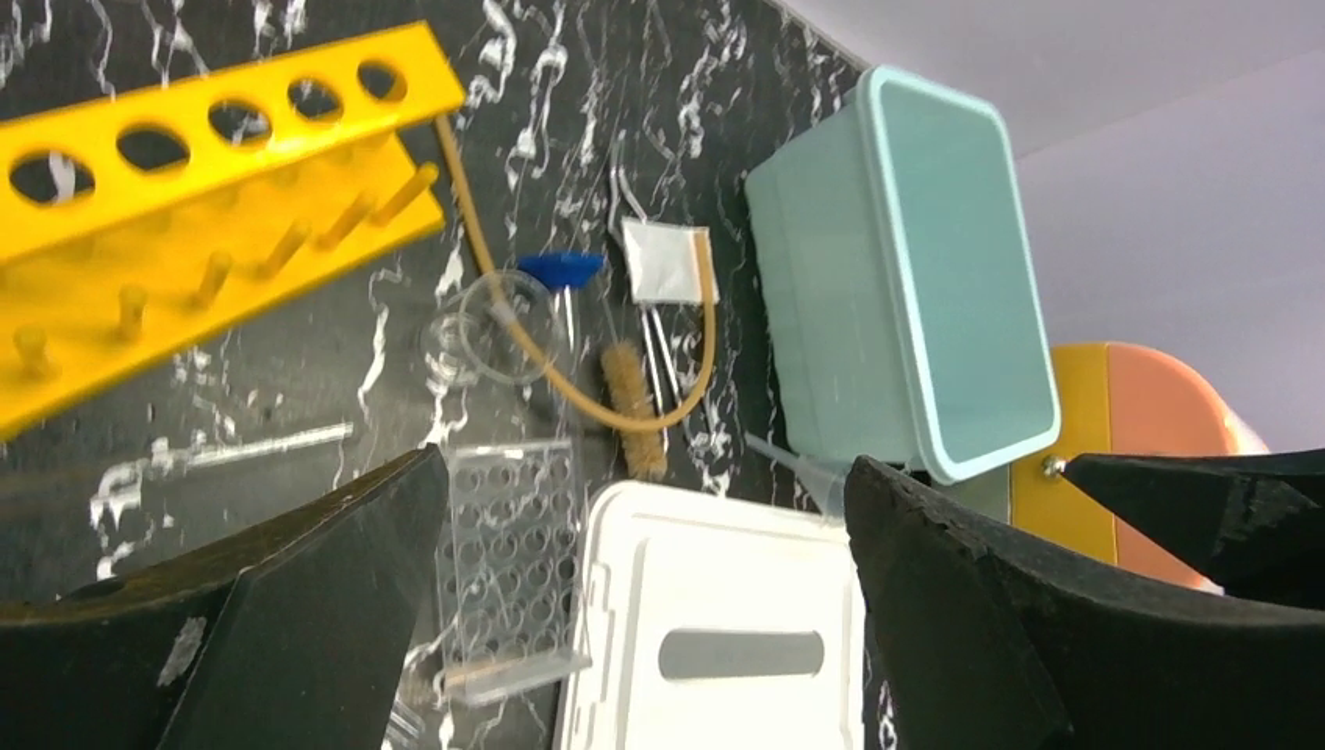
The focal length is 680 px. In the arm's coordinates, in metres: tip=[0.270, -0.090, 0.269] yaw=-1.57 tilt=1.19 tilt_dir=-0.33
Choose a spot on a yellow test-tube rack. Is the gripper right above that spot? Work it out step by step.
Yellow test-tube rack: pixel (144, 261)
Where the gripper would land: (330, 490)
Error right in the image ~ -0.090 m
Error up in the image ~ 0.097 m
Image right, in the arm's axes = (cos(yaw), sin(yaw)) = (cos(-1.57), sin(-1.57)) = (0.001, -1.000)
Image up, in the arm's axes = (-sin(yaw), cos(yaw)) = (1.000, 0.001)
Move = error right * image right + error up * image up = -0.090 * (0.001, -1.000) + 0.097 * (1.000, 0.001) = (0.097, 0.090) m
Target = tip + move = (0.270, -0.090) + (0.097, 0.090) = (0.367, 0.000) m
Distance to move = sqrt(0.097**2 + 0.090**2) = 0.132 m
Lined up (within 0.02 m)? 0.132 >= 0.02, so no
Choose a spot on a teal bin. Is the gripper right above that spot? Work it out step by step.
Teal bin: pixel (885, 203)
Where the gripper would land: (330, 490)
Error right in the image ~ 0.286 m
Error up in the image ~ 0.190 m
Image right, in the arm's axes = (cos(yaw), sin(yaw)) = (cos(-1.57), sin(-1.57)) = (0.001, -1.000)
Image up, in the arm's axes = (-sin(yaw), cos(yaw)) = (1.000, 0.001)
Move = error right * image right + error up * image up = 0.286 * (0.001, -1.000) + 0.190 * (1.000, 0.001) = (0.190, -0.286) m
Target = tip + move = (0.270, -0.090) + (0.190, -0.286) = (0.460, -0.376) m
Distance to move = sqrt(0.190**2 + (-0.286)**2) = 0.343 m
Lined up (within 0.02 m)? 0.343 >= 0.02, so no
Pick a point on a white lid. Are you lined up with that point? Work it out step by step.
White lid: pixel (719, 577)
Where the gripper would land: (330, 490)
Error right in the image ~ 0.259 m
Error up in the image ~ -0.054 m
Image right, in the arm's axes = (cos(yaw), sin(yaw)) = (cos(-1.57), sin(-1.57)) = (0.001, -1.000)
Image up, in the arm's axes = (-sin(yaw), cos(yaw)) = (1.000, 0.001)
Move = error right * image right + error up * image up = 0.259 * (0.001, -1.000) + (-0.054) * (1.000, 0.001) = (-0.054, -0.259) m
Target = tip + move = (0.270, -0.090) + (-0.054, -0.259) = (0.216, -0.349) m
Distance to move = sqrt((-0.054)**2 + (-0.259)**2) = 0.265 m
Lined up (within 0.02 m)? 0.265 >= 0.02, so no
